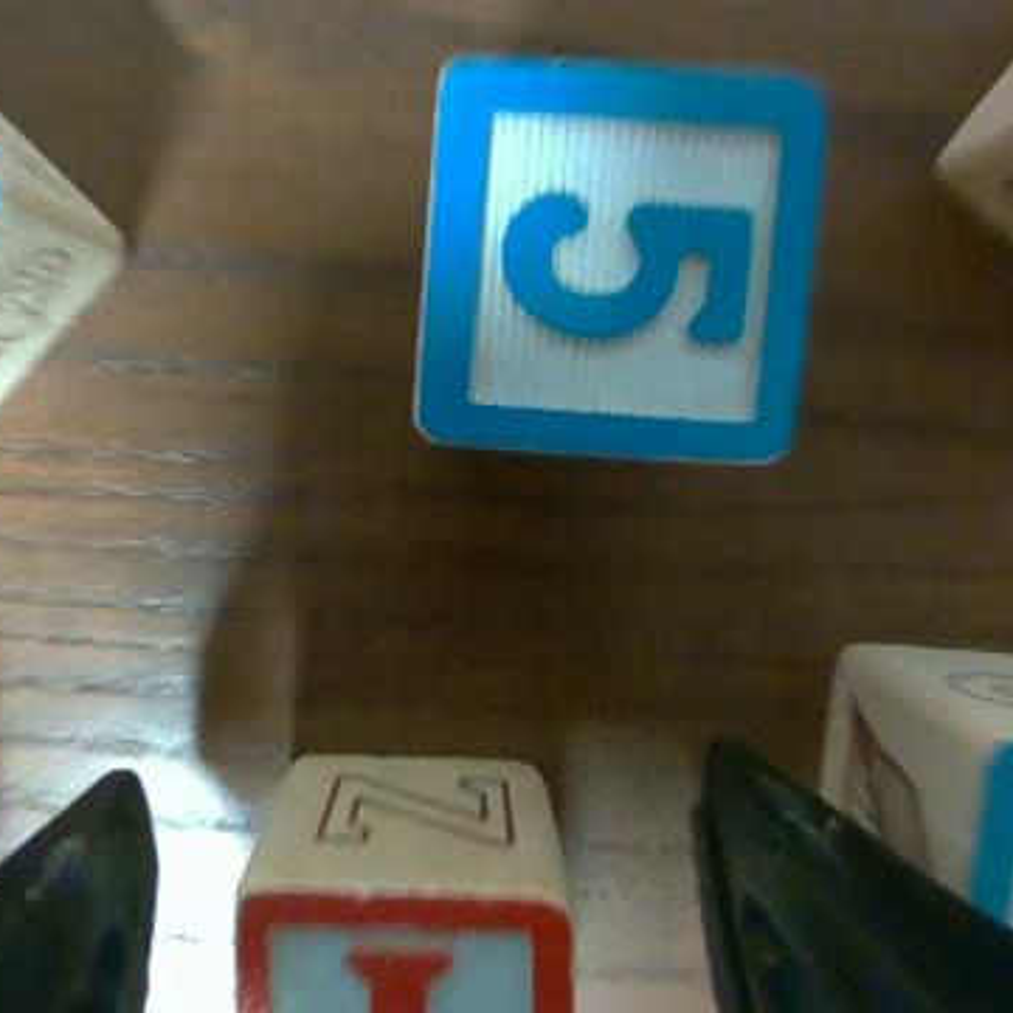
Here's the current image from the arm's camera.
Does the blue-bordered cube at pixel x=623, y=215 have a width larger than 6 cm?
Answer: No
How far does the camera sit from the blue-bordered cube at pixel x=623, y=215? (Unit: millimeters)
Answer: 71 mm
